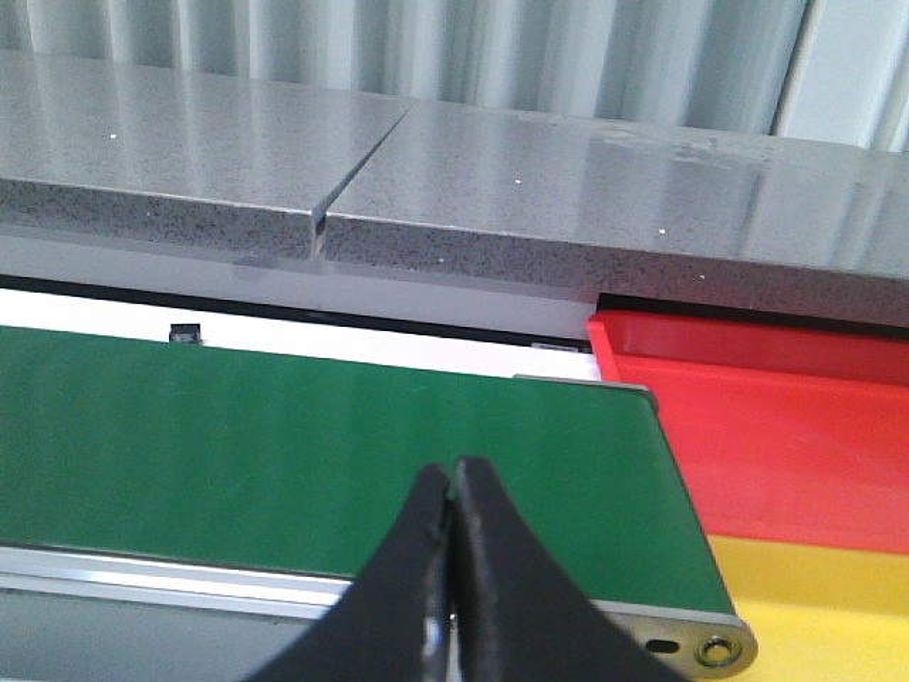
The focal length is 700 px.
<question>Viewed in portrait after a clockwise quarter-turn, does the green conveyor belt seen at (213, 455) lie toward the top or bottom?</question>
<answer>top</answer>
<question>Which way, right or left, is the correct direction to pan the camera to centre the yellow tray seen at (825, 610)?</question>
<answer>right</answer>
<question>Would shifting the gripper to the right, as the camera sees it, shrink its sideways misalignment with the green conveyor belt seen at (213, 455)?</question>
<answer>no</answer>
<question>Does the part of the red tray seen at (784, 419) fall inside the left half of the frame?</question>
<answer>no</answer>
